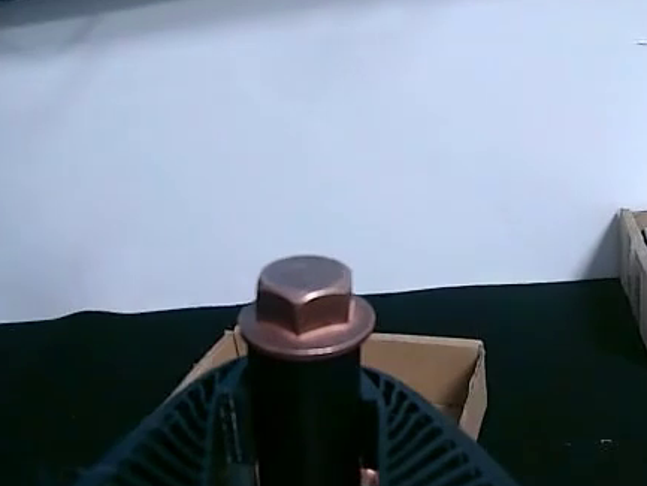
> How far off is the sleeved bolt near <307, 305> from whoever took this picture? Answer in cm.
11 centimetres
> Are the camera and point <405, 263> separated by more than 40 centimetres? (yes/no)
yes
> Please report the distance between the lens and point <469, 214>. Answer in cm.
46 centimetres
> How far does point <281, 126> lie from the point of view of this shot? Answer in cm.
46 centimetres
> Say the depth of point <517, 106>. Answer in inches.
17 inches
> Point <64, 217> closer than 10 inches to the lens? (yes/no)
no
